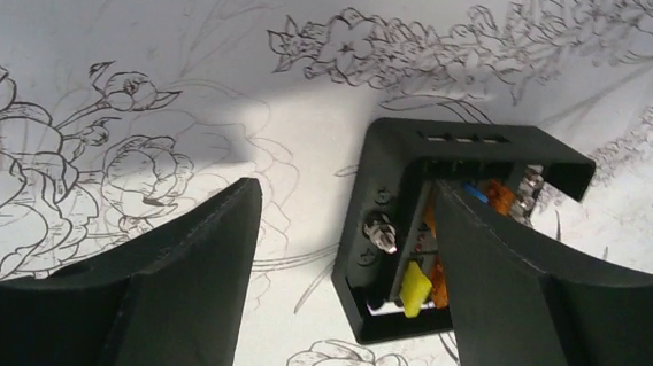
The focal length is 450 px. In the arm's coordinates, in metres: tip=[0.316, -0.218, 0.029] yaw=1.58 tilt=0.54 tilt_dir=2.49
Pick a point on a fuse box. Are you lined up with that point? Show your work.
Fuse box: pixel (441, 168)
Going straight down, the gripper lands at: (311, 156)
Gap right in the picture ≈ 0.038 m
Gap up in the picture ≈ 0.003 m
Picture right, in the arm's axes = (cos(yaw), sin(yaw)) = (cos(1.58), sin(1.58)) = (-0.009, 1.000)
Picture up, in the arm's axes = (-sin(yaw), cos(yaw)) = (-1.000, -0.009)
Move = gap right × picture right + gap up × picture up = 0.038 × (-0.009, 1.000) + 0.003 × (-1.000, -0.009) = (-0.003, 0.038) m
Target = tip + move = (0.316, -0.218) + (-0.003, 0.038) = (0.313, -0.180) m
Distance to move = √((-0.003)² + 0.038²) = 0.038 m
Lined up (within 0.02 m)? 0.038 ≥ 0.02, so no
